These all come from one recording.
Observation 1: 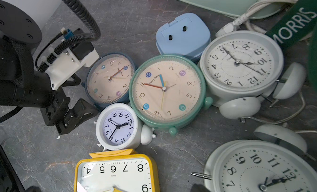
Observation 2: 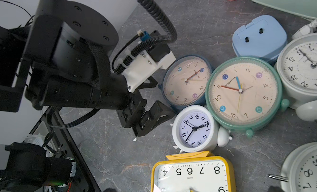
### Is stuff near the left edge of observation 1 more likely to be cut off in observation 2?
no

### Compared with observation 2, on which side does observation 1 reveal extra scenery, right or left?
right

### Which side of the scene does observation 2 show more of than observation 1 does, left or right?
left

